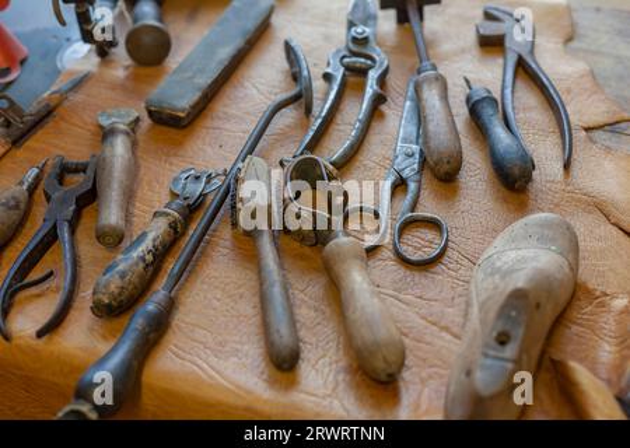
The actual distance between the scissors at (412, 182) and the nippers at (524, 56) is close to 21 centimetres.
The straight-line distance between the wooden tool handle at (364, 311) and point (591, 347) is 18 centimetres.
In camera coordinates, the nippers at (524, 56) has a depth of 97 centimetres.
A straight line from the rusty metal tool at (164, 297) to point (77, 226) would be 13 centimetres long.
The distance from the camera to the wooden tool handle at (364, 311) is 73 centimetres.
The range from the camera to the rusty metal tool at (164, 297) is 76 centimetres.
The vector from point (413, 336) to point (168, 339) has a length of 19 centimetres.
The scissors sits 85 centimetres from the camera.
